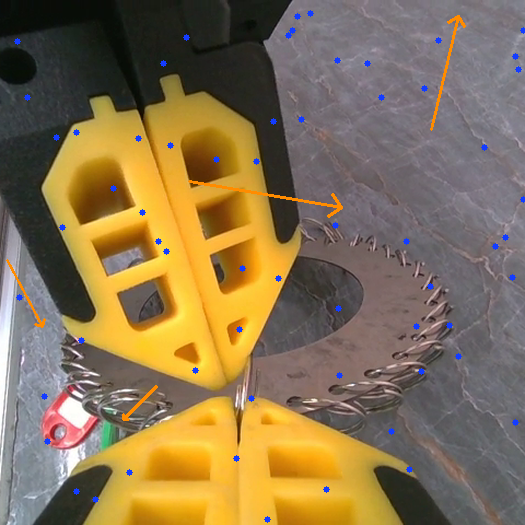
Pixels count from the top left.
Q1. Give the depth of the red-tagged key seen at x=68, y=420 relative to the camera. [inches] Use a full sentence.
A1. The camera's distance to the red-tagged key seen at x=68, y=420 comes out to 7.3 inches.

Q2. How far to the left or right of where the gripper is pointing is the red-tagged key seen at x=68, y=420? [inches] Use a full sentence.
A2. Centering the tool tip on the red-tagged key seen at x=68, y=420 calls for a sideways translation of 3.0 inches to the left.

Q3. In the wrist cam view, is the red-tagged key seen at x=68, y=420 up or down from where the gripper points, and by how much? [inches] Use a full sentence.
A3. In the gripper's frame, the red-tagged key seen at x=68, y=420 sits relative to its pointing line, up or down, at 2.8 inches down.

